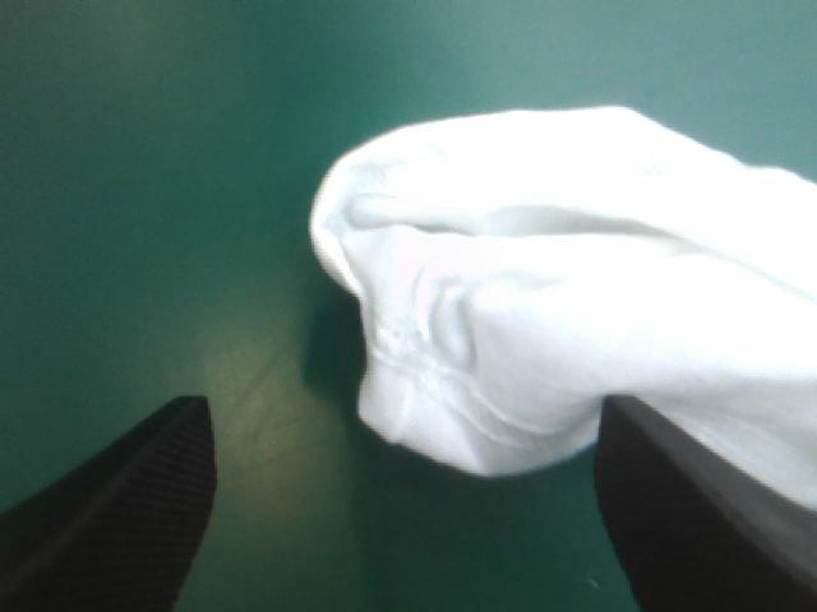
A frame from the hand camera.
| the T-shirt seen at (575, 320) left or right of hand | right |
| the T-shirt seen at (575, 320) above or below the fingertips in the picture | above |
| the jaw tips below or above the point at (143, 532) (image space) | above |
